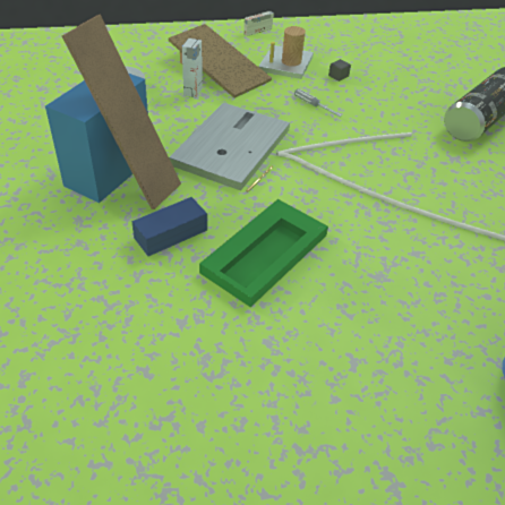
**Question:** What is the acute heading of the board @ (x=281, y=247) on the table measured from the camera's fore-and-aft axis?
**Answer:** About 35°

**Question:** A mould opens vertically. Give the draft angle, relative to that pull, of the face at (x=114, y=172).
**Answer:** About 0°

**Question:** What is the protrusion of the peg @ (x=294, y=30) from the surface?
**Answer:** About 0.048 meters

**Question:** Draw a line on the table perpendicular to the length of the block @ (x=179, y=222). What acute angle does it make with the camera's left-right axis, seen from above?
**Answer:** About 51°

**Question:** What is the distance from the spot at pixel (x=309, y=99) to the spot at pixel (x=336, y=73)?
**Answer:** About 0.081 meters

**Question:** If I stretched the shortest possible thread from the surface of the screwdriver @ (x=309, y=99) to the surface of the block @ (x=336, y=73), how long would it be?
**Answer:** About 0.068 meters

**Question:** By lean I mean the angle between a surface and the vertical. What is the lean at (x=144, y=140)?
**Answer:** About 27°

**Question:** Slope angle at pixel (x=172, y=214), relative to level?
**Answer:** About 0°

